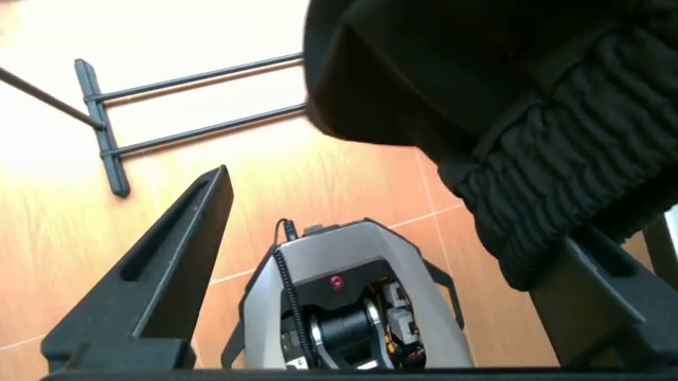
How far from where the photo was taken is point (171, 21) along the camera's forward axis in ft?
3.47

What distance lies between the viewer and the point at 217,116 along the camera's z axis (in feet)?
3.49

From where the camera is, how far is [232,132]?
1071 millimetres

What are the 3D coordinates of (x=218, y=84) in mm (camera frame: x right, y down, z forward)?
(-366, -334, 1071)

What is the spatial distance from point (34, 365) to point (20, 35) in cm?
92.3

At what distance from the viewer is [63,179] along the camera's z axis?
0.97 meters

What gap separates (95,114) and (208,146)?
31.3cm

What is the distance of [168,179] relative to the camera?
3.368ft

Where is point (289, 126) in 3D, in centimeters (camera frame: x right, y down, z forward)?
(-14.9, -20.8, 110.8)

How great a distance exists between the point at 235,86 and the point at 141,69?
0.911 ft

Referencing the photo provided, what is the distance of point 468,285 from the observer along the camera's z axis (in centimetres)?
118.1

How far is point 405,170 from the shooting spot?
1171mm

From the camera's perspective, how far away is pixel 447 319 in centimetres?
87.0

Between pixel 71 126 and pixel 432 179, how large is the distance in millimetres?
1126

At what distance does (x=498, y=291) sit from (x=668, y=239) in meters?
0.68

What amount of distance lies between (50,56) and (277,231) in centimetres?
82.6

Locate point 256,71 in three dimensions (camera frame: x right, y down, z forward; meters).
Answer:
(-0.253, -0.383, 1.098)

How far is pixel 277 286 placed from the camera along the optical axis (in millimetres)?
809
